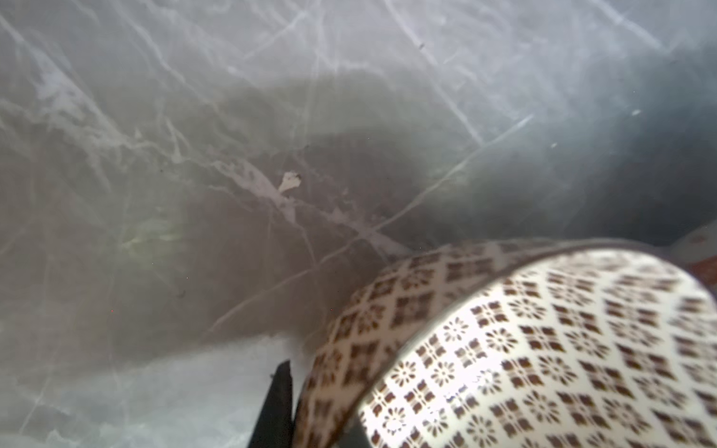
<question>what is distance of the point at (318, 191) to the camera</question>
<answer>About 10.9 cm</answer>
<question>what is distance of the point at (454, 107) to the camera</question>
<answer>About 11.6 cm</answer>
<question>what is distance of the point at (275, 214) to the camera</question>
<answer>About 10.6 cm</answer>
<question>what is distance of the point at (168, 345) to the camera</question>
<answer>About 10.8 cm</answer>
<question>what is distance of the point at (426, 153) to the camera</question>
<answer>About 11.7 cm</answer>
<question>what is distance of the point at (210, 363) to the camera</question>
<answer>About 11.5 cm</answer>
